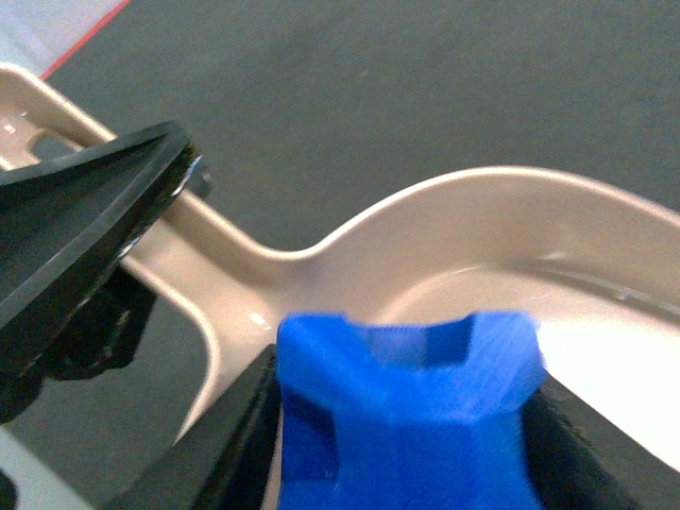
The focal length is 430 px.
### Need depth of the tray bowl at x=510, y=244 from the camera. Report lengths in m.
Depth: 0.167 m.

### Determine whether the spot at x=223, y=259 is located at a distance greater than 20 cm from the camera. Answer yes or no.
no

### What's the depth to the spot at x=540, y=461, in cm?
It's 7.9 cm away.

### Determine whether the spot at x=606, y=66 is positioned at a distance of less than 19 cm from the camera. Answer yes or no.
no

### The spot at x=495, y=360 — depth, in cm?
The camera is 8.1 cm from the spot at x=495, y=360.

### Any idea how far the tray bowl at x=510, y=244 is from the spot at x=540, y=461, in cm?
roughly 10.3 cm

